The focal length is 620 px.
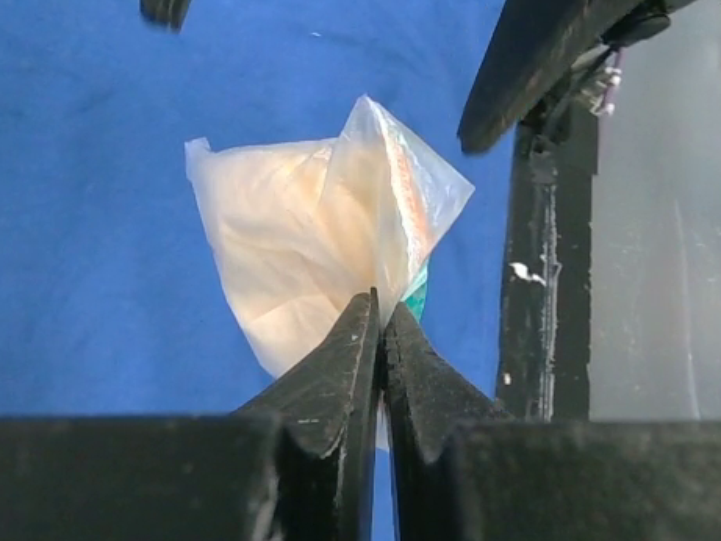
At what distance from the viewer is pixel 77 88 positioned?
1.077 feet

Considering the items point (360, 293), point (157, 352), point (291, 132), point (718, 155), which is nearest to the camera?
point (360, 293)

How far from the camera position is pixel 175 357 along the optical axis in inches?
13.24

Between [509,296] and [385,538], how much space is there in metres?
0.204

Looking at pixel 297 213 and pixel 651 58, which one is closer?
pixel 297 213

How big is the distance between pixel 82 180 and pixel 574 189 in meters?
0.410

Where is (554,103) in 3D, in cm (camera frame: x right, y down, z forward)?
(17.4, -14.9, 53.3)

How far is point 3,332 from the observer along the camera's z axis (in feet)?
0.973

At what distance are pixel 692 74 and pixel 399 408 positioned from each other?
2.561 ft

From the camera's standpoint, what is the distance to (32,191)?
1.020 feet

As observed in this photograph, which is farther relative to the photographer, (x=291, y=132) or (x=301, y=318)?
(x=291, y=132)

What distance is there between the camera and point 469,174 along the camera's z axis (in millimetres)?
472

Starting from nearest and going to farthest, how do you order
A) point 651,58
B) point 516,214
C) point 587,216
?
point 516,214 → point 587,216 → point 651,58

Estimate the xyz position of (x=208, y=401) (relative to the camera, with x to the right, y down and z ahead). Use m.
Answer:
(-0.082, 0.071, 0.342)

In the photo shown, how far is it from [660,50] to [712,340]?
1.085 feet

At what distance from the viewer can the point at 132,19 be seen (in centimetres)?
34.8

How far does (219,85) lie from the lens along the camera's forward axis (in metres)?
0.372

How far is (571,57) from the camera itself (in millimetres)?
128

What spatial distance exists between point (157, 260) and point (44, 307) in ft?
0.194

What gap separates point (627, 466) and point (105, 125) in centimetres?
34.9

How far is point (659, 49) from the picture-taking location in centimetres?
67.4

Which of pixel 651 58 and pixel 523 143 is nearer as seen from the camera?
pixel 523 143

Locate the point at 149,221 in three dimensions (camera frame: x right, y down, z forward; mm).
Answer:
(-115, -27, 339)
